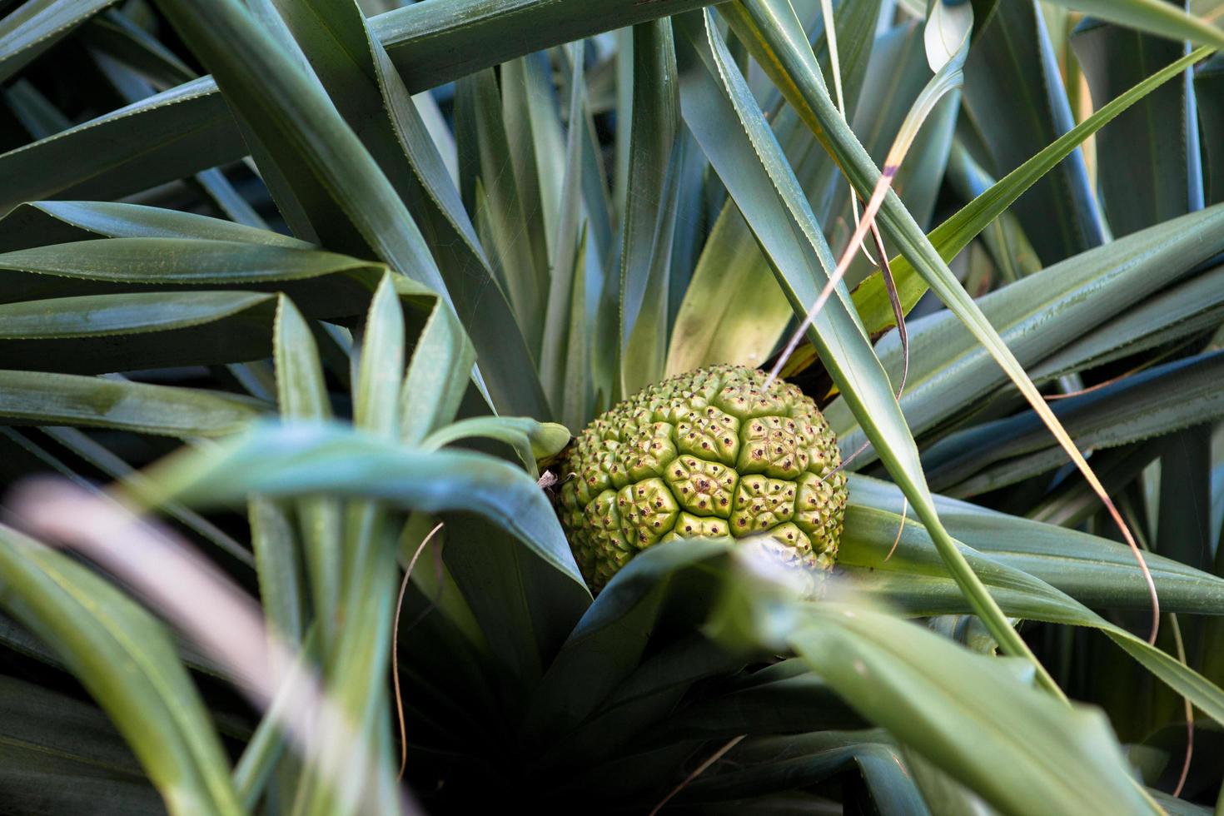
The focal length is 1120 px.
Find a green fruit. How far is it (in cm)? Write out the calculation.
Location: (703, 471)
Edges: (560, 488), (840, 456)
Span in pixels = √((840 - 560)² + (488 - 456)²) = 282 px
Actual span ≈ 19.1 cm
Distance = focal length × actual span / span in pixels = 1120 × 19.1 / 282 = 75.9 cm
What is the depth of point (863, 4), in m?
0.96
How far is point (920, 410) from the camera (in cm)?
94.0
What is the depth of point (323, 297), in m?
0.69
